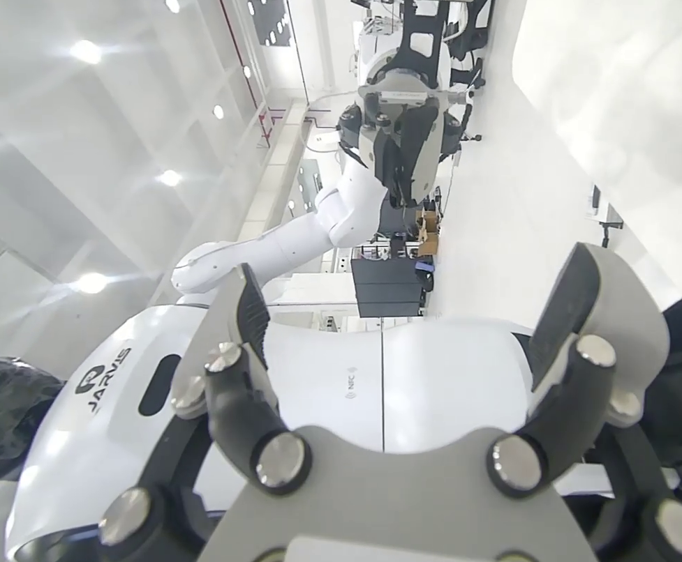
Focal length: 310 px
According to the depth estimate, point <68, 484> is 1.3 ft from the camera.
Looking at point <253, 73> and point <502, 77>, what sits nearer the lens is point <502, 77>.
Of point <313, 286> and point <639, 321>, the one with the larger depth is point <313, 286>.
